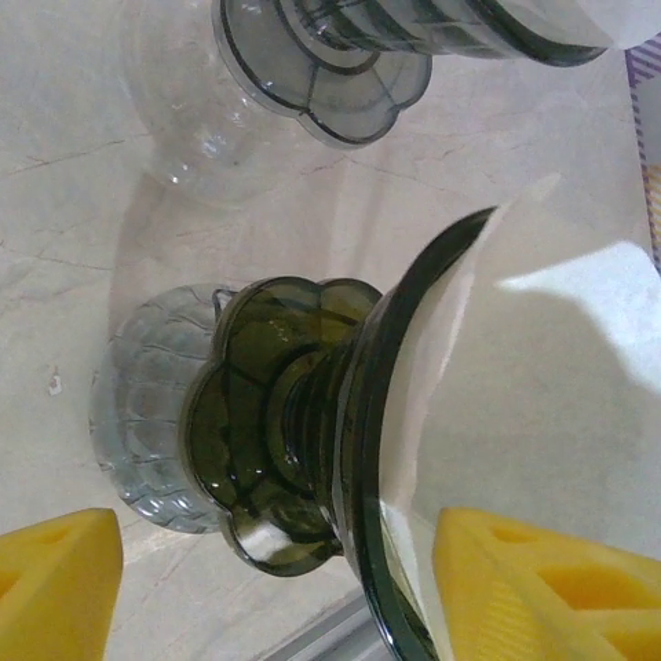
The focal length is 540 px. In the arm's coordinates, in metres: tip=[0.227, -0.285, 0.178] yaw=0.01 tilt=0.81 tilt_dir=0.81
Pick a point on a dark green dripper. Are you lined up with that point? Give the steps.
Dark green dripper: pixel (296, 413)
Spot straight below the gripper: (48, 448)
Error right in the picture ≈ 0.043 m
Error up in the picture ≈ 0.018 m
Picture right, in the arm's axes = (cos(yaw), sin(yaw)) = (cos(0.01), sin(0.01)) = (1.000, 0.010)
Picture up, in the arm's axes = (-sin(yaw), cos(yaw)) = (-0.010, 1.000)
Move = error right · picture right + error up · picture up = 0.043 · (1.000, 0.010) + 0.018 · (-0.010, 1.000) = (0.043, 0.018) m
Target = tip + move = (0.227, -0.285) + (0.043, 0.018) = (0.270, -0.267) m
Distance to move = √(0.043² + 0.018²) = 0.047 m
Lined up (within 0.02 m)? 0.047 ≥ 0.02, so no
